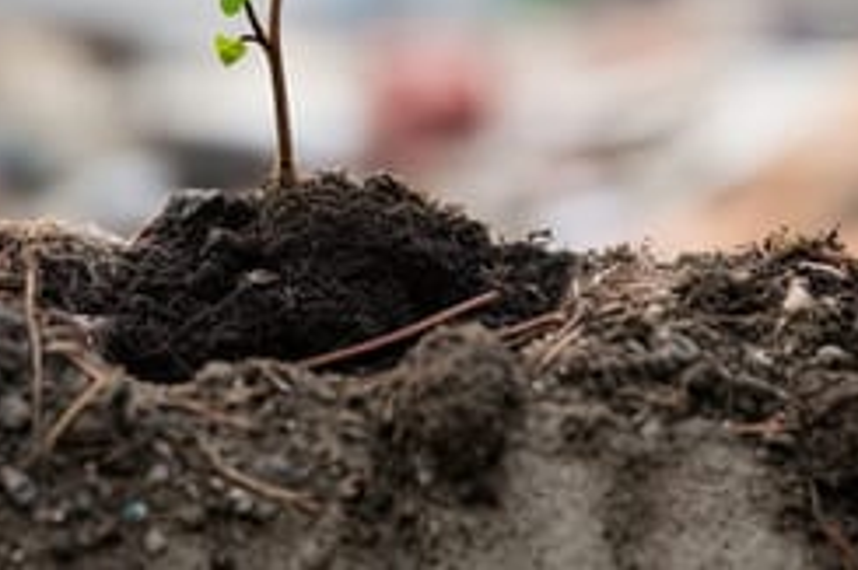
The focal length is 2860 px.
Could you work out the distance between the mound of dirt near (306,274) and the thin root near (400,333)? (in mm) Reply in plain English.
About 37 mm.
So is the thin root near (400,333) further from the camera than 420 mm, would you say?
yes
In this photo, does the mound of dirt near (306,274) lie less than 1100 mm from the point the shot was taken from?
yes
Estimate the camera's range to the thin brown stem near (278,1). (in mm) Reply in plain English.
639 mm.
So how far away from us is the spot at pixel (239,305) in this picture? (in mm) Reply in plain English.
Roughly 654 mm from the viewpoint.
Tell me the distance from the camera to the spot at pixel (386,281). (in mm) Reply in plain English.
Its depth is about 665 mm.
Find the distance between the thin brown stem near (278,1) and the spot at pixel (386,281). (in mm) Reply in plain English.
My estimate is 75 mm.
